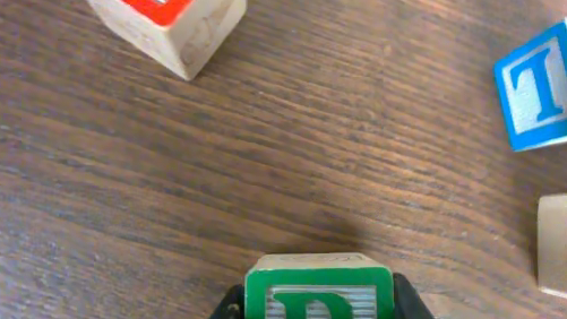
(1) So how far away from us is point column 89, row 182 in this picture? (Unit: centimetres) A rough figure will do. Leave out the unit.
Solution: 11
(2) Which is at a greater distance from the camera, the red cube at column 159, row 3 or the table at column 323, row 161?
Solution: table
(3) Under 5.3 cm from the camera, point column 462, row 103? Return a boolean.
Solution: False
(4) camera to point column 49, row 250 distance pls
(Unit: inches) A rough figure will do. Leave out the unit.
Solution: 4
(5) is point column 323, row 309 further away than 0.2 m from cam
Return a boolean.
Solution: False
